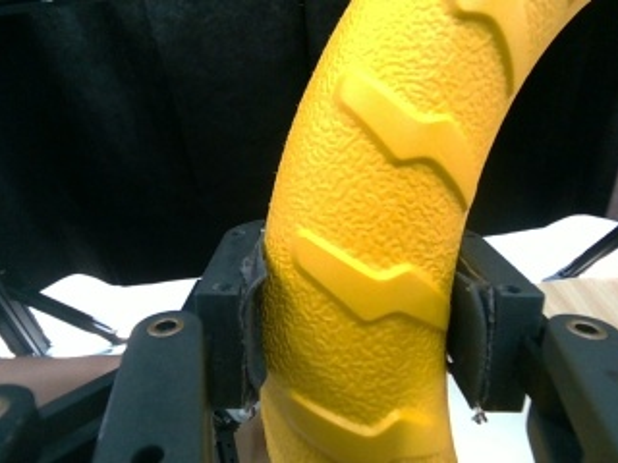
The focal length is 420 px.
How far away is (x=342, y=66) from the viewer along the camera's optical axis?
0.075 m

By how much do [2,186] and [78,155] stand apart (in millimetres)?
282

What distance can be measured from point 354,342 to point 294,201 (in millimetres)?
29

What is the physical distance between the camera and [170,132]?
1158 mm

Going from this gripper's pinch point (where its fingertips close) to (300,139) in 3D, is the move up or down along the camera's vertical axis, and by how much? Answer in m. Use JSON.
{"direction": "up", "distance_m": 0.026}

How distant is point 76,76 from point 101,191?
34.3 cm

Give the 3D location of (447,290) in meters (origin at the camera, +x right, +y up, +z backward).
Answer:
(0.027, -0.012, -0.083)

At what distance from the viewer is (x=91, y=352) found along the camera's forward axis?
1.493 m

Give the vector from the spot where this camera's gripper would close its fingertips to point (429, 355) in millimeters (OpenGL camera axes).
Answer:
(14, -16, 29)

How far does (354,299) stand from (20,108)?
1.356m

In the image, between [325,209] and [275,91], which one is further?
[275,91]

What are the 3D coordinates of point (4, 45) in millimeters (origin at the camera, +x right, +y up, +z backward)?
(-748, 459, -1032)

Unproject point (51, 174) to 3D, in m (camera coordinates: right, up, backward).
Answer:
(-0.763, 0.169, -1.242)

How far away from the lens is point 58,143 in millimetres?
1181

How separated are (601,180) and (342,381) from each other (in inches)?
61.49

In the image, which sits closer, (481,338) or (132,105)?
(481,338)

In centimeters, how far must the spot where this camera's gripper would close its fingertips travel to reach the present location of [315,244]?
3.6

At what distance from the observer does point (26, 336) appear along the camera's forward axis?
1413 mm

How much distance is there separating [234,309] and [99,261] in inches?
59.86

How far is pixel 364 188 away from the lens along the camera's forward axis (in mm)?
75

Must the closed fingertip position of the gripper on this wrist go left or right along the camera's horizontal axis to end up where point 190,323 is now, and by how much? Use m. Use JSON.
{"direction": "left", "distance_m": 0.031}

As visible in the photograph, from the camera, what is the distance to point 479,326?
0.076m

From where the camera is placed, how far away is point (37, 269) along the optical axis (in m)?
1.441

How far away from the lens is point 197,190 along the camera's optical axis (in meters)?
1.263

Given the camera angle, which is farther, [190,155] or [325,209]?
[190,155]
